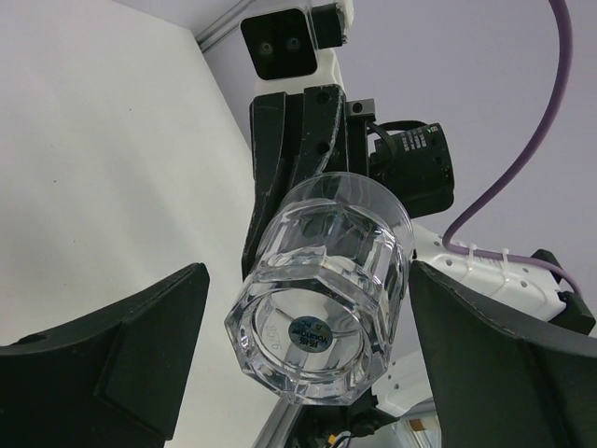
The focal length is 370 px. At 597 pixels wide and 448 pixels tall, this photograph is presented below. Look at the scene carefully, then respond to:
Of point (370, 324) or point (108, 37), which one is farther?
point (108, 37)

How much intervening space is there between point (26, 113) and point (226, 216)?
1.047ft

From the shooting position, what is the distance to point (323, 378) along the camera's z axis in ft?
0.340

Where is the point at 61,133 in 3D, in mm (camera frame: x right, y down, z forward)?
(-284, -106, 423)

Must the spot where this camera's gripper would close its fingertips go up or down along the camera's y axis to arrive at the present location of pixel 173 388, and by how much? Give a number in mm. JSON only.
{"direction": "down", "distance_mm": 33}

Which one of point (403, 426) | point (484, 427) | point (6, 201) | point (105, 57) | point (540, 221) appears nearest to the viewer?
point (484, 427)

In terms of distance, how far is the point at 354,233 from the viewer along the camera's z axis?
11.8 centimetres

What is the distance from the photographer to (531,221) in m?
0.728

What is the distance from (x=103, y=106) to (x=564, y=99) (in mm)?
772

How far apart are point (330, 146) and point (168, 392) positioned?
5.35 inches

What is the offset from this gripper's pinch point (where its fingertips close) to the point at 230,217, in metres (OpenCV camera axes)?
(-0.131, -0.031, 0.506)

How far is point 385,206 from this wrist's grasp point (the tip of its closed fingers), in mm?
41

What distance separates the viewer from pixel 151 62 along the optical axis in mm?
628

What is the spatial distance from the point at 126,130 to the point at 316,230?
1.615 ft

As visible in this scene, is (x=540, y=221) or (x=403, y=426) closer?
(x=540, y=221)

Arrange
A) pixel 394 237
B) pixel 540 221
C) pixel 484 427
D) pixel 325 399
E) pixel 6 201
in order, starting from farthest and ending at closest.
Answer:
pixel 540 221 → pixel 6 201 → pixel 394 237 → pixel 325 399 → pixel 484 427

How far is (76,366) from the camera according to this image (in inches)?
2.69

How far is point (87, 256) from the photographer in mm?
393

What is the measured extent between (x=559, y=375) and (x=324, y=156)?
0.148 meters

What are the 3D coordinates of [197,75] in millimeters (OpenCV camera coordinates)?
(-218, -307, 746)

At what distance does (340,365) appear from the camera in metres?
0.102

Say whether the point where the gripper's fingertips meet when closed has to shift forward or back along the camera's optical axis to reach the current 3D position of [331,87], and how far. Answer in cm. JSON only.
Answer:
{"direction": "forward", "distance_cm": 5.5}

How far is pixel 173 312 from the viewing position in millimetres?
114

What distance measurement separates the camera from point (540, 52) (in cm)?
65.5

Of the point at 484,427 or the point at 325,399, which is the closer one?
the point at 484,427

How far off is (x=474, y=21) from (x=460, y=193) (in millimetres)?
326

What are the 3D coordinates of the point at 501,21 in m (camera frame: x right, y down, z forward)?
(0.364, -0.372, 0.662)
